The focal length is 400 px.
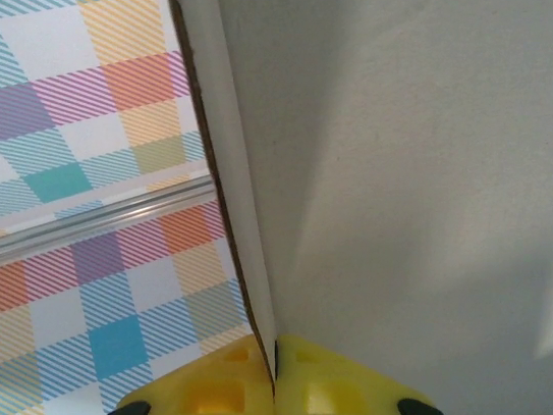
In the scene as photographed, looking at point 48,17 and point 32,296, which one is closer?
point 48,17

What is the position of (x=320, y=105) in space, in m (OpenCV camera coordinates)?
(0.010, -0.023, 0.089)

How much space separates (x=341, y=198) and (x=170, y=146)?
64.1 cm

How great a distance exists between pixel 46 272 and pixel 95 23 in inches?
19.19

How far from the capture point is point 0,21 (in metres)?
0.415

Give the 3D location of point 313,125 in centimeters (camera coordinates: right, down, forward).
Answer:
(0.8, -1.8, 9.1)

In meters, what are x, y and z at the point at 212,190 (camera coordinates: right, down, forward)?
(-0.134, -0.036, 0.832)

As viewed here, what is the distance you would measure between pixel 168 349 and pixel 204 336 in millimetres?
64

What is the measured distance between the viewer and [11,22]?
16.55 inches

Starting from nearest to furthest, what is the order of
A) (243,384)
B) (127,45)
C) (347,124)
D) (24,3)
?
(243,384) < (347,124) < (24,3) < (127,45)

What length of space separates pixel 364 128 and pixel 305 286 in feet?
0.148

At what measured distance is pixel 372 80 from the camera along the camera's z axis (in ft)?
0.298

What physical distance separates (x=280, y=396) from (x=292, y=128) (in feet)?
0.178

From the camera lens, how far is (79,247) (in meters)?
0.762

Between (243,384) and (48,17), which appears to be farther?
(48,17)

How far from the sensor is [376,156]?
0.329 ft

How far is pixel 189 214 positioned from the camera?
0.818 metres

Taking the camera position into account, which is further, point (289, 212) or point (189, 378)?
point (289, 212)

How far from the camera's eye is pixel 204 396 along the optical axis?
72mm

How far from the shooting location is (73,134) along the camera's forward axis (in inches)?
23.15

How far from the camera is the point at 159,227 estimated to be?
79.8cm

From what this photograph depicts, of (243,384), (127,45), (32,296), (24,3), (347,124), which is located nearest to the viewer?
(243,384)

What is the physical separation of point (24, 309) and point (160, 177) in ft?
1.105
